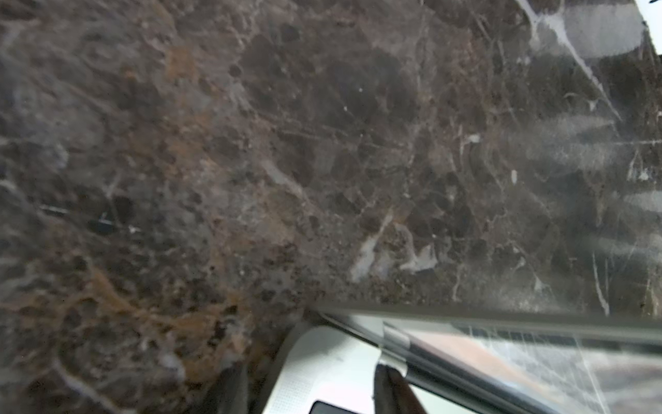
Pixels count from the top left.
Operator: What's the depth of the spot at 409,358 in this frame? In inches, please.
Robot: Somewhere near 4.9 inches.
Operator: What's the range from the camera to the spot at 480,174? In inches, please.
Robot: Estimated at 6.4 inches.
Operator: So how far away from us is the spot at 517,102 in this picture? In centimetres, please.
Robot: Roughly 17.7 centimetres from the viewpoint.
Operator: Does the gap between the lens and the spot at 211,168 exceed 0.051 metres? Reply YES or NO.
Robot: YES.
